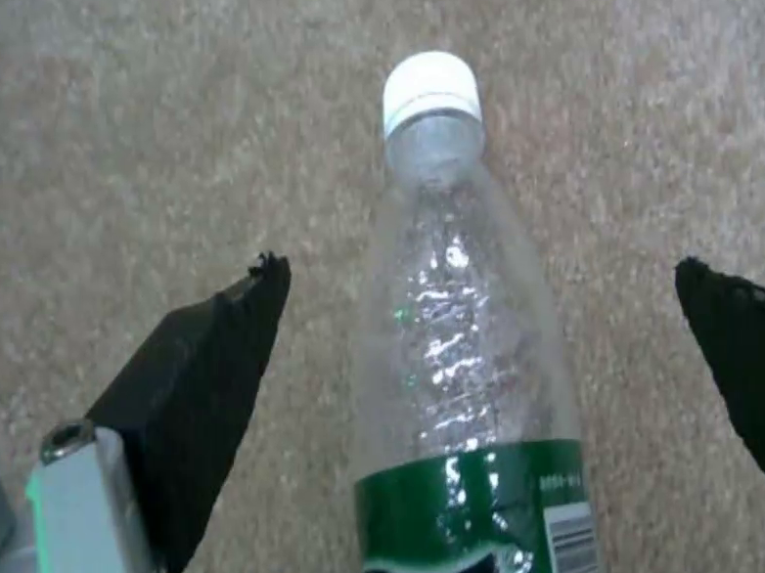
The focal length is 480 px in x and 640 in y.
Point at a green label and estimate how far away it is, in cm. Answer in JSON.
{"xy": [499, 515], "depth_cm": 9.6}
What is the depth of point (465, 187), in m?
0.139
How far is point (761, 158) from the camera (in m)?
0.170
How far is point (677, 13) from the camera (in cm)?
18.5
